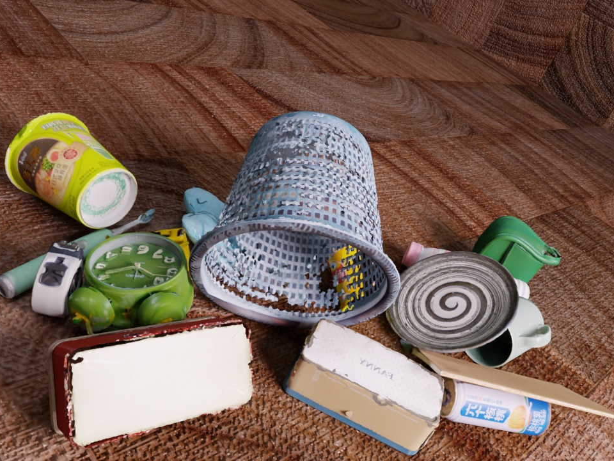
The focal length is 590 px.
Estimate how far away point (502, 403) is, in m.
0.689
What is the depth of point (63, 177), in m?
0.648
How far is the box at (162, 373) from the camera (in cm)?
52.8
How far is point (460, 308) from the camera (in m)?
0.786
